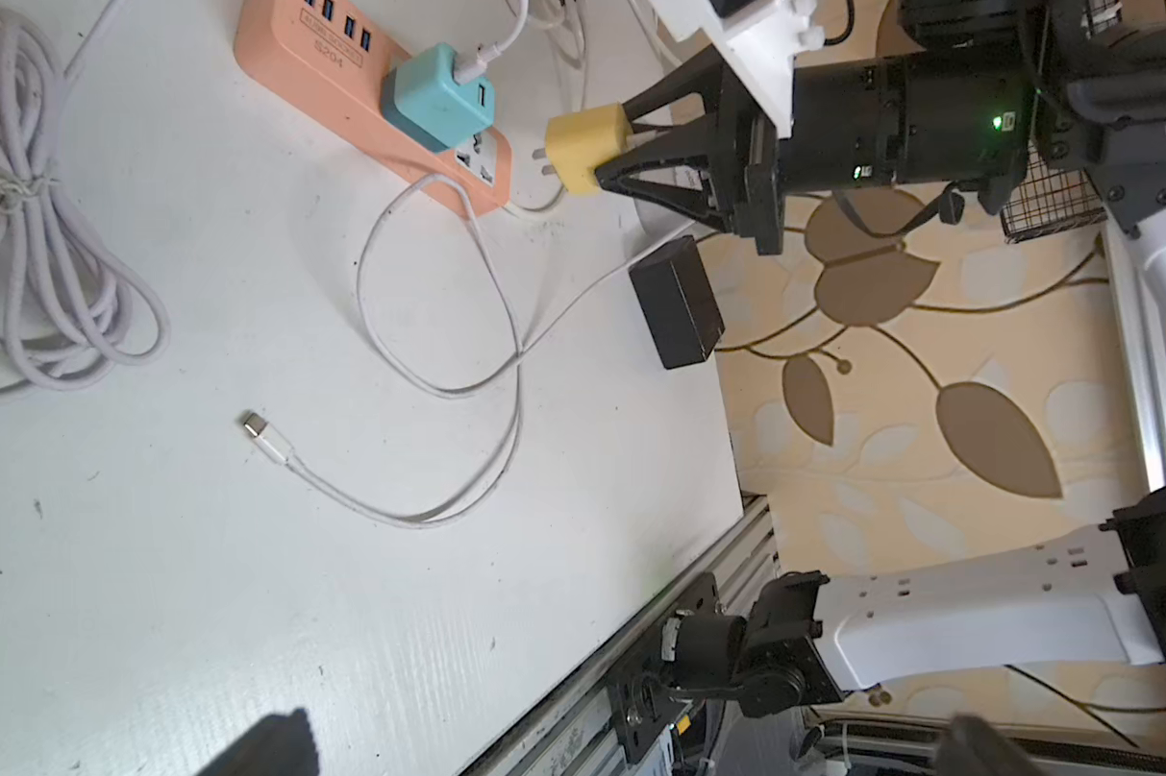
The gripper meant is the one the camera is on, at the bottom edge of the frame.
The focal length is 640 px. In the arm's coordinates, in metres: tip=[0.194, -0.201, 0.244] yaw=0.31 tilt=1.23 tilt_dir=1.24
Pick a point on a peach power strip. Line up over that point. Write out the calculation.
Peach power strip: at (322, 56)
Spot straight below the gripper: (5, 703)
Gap right in the picture ≈ 0.030 m
Gap up in the picture ≈ 0.263 m
Picture right, in the arm's axes = (cos(yaw), sin(yaw)) = (cos(0.31), sin(0.31)) = (0.952, 0.305)
Picture up, in the arm's axes = (-sin(yaw), cos(yaw)) = (-0.305, 0.952)
Move = gap right × picture right + gap up × picture up = 0.030 × (0.952, 0.305) + 0.263 × (-0.305, 0.952) = (-0.052, 0.260) m
Goal = tip + move = (0.194, -0.201) + (-0.052, 0.260) = (0.142, 0.059) m
Distance to move = √((-0.052)² + 0.260²) = 0.265 m
Lined up to begin with (within 0.02 m)? 0.265 ≥ 0.02, so no
